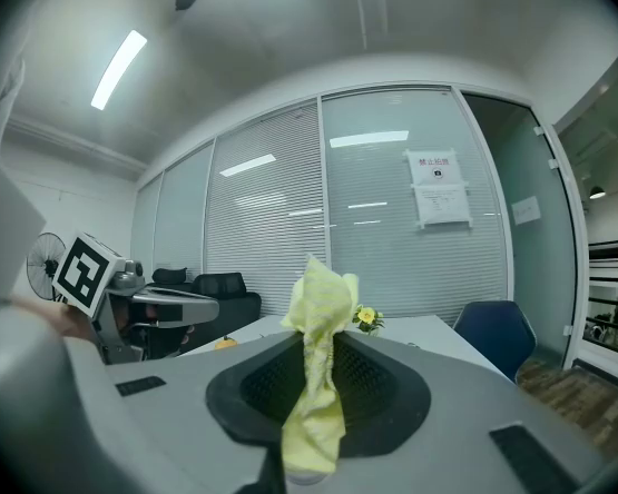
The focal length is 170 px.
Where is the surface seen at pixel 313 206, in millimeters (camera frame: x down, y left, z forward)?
(-263, -27, 1065)

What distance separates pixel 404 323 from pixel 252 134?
1.848 m

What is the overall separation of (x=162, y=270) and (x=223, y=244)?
0.675 metres

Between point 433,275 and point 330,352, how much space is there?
983 mm

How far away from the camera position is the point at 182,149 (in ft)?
5.613

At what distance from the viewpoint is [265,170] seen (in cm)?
122.5

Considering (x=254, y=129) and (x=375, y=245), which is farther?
(x=254, y=129)

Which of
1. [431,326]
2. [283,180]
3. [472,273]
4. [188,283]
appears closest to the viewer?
[431,326]

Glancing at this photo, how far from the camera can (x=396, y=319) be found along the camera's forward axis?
0.793 metres

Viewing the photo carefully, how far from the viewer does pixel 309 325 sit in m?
0.100

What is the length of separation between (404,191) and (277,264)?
923 millimetres

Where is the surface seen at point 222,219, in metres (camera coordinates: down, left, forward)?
(-0.228, 0.730, 1.325)

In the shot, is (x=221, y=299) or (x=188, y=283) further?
(x=188, y=283)

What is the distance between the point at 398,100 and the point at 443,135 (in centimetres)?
44.2

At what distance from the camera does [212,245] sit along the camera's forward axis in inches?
52.82

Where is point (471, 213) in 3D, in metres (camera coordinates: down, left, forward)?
(-0.202, -0.953, 0.733)

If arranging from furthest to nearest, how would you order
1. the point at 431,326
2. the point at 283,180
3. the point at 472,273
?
the point at 283,180 > the point at 472,273 > the point at 431,326

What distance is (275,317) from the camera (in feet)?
3.306

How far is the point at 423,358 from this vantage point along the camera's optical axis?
5.6 cm

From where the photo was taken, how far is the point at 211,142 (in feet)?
5.024

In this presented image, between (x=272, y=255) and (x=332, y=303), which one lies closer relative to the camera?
(x=332, y=303)

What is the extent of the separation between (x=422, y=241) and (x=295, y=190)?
86.5 centimetres

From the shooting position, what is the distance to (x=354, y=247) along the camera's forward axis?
96.4 cm
